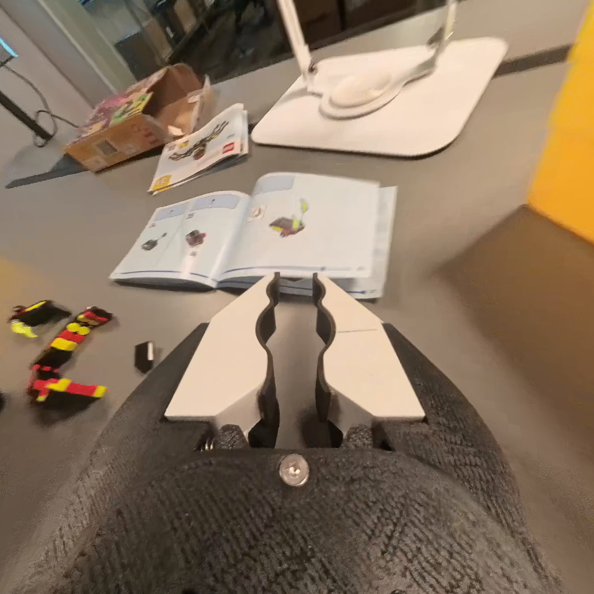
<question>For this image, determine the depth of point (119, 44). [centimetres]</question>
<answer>263.6 centimetres</answer>
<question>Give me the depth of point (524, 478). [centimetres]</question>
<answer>10.5 centimetres</answer>
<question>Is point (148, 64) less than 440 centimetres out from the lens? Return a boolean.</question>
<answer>True</answer>
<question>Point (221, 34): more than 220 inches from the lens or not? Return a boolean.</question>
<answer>False</answer>
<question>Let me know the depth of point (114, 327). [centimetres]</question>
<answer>22.9 centimetres</answer>
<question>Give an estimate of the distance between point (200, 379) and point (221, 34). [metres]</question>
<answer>4.662 metres</answer>
